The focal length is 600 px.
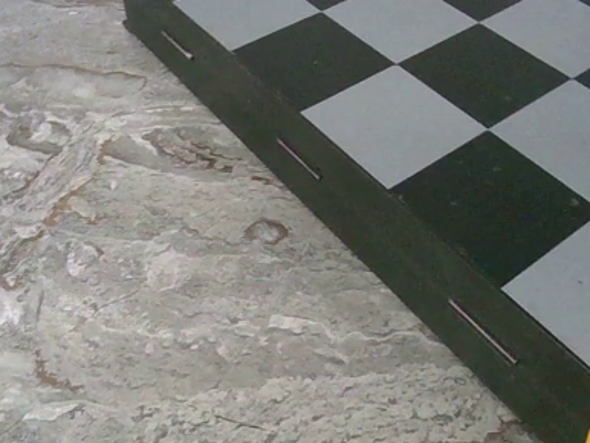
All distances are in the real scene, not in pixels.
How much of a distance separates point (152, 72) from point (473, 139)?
0.149 m

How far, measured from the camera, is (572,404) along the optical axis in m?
0.141

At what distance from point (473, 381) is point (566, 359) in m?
0.040

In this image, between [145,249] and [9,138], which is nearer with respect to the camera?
[145,249]

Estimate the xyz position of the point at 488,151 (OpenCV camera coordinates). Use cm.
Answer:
(5.6, -2.0, 17.3)

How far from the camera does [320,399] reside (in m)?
0.168

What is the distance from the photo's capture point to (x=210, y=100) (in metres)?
0.238

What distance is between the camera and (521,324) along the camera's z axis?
14.3 centimetres

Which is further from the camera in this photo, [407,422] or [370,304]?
[370,304]

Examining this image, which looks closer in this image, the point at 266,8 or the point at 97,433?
the point at 97,433

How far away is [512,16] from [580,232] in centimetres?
9.9

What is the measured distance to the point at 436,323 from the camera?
0.578 ft

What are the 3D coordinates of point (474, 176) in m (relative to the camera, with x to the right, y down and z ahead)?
(0.050, -0.013, 0.167)

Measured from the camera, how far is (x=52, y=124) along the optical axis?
241 mm

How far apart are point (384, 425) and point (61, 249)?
120 millimetres

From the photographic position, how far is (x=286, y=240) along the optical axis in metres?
0.203

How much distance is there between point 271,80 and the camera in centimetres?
19.4
